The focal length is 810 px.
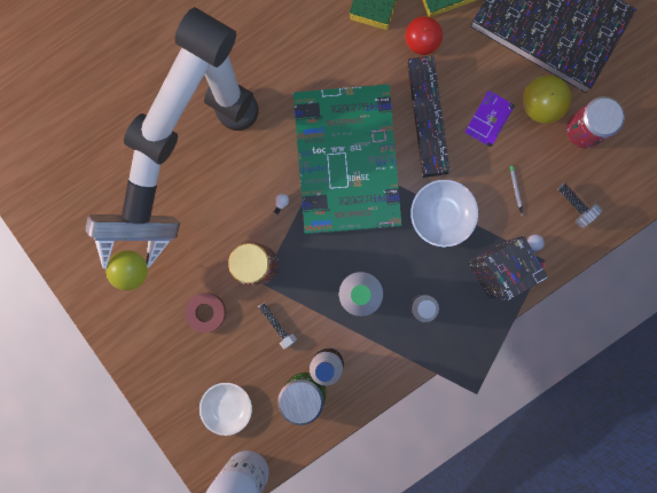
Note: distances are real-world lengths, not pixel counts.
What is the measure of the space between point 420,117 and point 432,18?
0.558ft

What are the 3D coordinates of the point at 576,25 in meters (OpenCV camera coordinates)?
(0.428, -0.382, 1.392)

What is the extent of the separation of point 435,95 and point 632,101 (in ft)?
1.16

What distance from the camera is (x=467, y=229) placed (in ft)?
4.59

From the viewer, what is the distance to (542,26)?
1.39 m

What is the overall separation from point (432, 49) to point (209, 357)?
0.66 m

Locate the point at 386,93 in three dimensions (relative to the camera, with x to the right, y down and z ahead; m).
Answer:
(0.101, -0.264, 1.400)

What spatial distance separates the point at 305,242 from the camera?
56.17 inches

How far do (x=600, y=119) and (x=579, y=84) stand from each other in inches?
5.18

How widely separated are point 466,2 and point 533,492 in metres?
0.92

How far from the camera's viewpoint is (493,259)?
121.1 cm

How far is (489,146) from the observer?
1.42m

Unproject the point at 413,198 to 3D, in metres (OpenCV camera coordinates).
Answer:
(0.149, -0.084, 1.422)

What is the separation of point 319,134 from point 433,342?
0.41 meters

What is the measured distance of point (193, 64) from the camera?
109.5cm

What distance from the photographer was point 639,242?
2.16 meters

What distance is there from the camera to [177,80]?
1124 millimetres

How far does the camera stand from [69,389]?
7.253 ft
